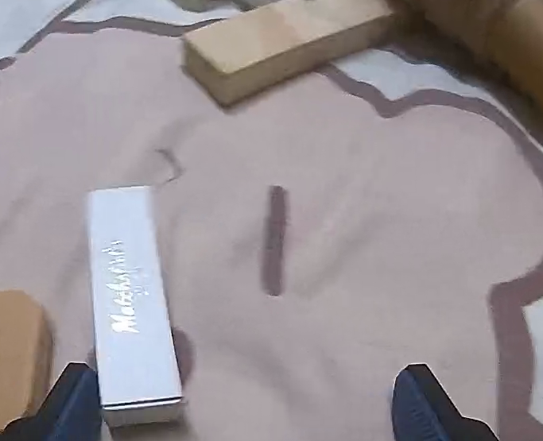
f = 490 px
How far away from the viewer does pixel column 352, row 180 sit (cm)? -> ~16.7 centimetres
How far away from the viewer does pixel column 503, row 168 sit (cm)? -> ~17.0 centimetres
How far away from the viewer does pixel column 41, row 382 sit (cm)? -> ~11.8 centimetres
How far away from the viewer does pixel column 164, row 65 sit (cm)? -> ~20.6 centimetres
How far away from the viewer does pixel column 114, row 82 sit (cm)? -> ~20.0 centimetres
